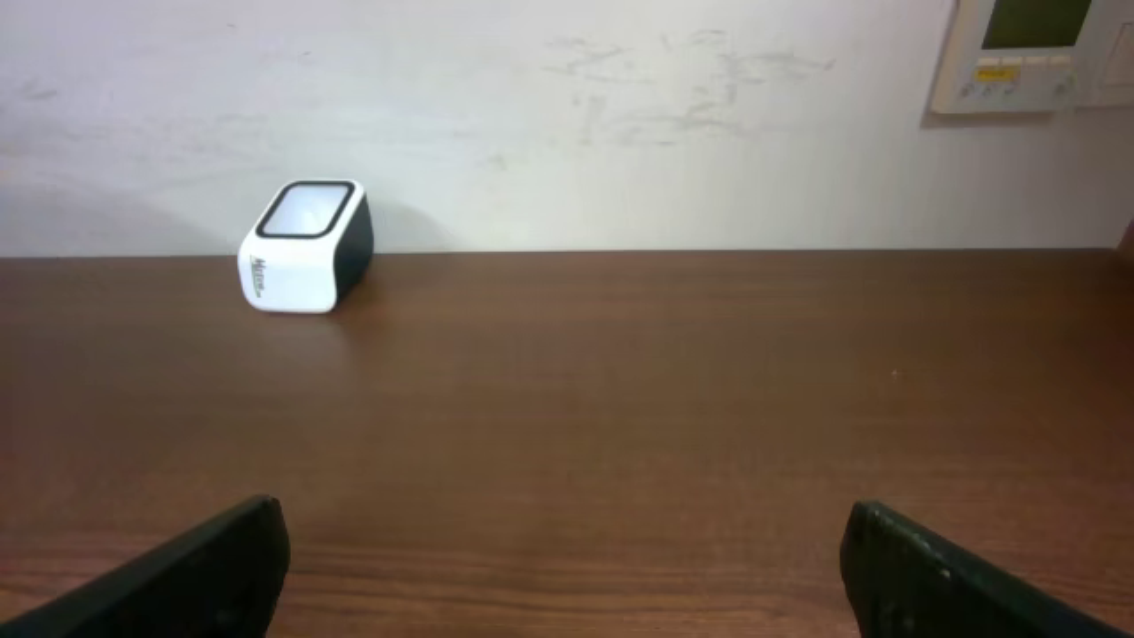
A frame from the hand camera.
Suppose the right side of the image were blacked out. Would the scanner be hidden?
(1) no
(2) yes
1
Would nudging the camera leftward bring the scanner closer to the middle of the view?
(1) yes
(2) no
1
